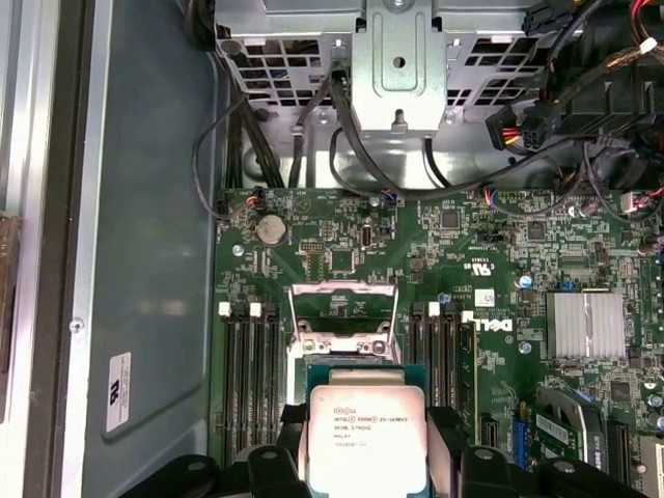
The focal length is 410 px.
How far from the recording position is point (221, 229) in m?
0.287

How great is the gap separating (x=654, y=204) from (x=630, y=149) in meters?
0.045

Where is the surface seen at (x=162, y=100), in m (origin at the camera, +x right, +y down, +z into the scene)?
(-0.083, -0.076, 0.200)

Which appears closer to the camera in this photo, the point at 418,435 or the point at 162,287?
the point at 418,435

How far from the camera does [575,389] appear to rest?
10.33 inches

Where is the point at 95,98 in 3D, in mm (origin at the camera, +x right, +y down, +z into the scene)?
(-82, -55, 142)

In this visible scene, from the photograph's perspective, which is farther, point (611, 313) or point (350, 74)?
point (611, 313)

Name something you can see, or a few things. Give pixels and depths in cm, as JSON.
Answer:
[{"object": "cpu cover", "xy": [341, 305], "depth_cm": 28.0}, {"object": "finned heat sink", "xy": [587, 322], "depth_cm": 26.1}]

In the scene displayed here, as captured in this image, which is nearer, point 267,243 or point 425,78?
point 425,78

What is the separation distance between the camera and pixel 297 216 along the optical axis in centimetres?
28.6

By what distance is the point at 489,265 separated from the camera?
0.278 m

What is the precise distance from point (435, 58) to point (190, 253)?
17.4 centimetres

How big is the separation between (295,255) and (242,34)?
0.451 ft

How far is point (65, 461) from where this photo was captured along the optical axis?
0.131m

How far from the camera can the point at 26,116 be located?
31.9 centimetres

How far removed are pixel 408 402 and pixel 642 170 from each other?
0.253m

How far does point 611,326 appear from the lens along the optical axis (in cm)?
25.9

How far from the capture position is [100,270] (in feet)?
0.493
